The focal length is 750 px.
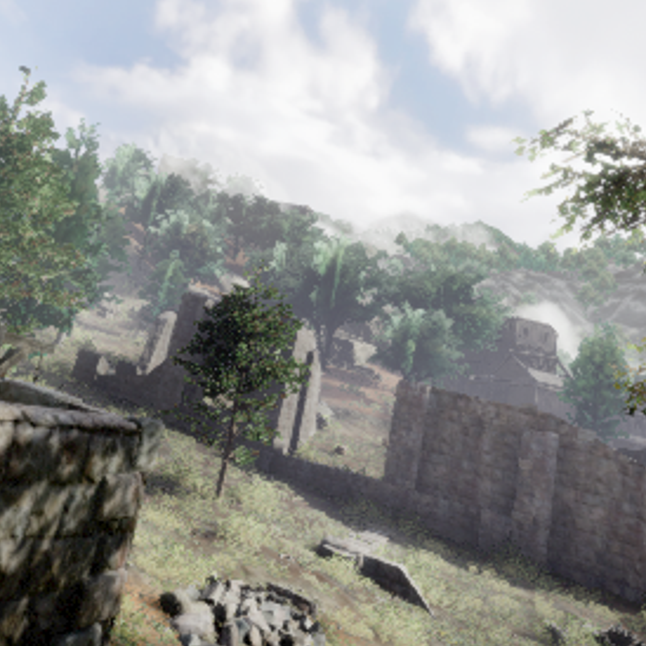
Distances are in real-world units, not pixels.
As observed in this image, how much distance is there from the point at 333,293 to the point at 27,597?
7110cm

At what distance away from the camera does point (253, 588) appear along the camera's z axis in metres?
20.8

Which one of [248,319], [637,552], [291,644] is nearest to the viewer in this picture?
[291,644]

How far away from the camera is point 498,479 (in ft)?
115

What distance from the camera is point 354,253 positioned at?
7721 cm

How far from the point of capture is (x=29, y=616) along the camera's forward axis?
241 inches

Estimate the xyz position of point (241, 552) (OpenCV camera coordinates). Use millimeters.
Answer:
(-2442, 6025, 22293)

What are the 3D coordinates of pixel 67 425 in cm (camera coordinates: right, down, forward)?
(-207, 82, 609)

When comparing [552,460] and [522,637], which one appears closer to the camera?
[522,637]

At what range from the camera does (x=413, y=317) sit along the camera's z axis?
65354 mm

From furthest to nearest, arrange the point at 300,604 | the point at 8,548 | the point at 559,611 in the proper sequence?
the point at 559,611 → the point at 300,604 → the point at 8,548

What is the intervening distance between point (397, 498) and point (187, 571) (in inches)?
682

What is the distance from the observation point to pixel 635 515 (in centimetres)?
3406

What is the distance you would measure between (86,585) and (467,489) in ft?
98.3

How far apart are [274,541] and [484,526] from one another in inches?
513

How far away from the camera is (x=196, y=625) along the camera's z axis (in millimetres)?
15939

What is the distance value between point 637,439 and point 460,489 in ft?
132

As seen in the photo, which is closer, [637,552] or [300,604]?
[300,604]

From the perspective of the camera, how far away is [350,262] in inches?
3041

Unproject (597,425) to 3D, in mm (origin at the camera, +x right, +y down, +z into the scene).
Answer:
(17819, 6128, 59880)

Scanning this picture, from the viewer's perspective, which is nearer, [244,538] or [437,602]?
[244,538]

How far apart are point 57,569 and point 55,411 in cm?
124

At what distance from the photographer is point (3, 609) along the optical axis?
19.0 feet
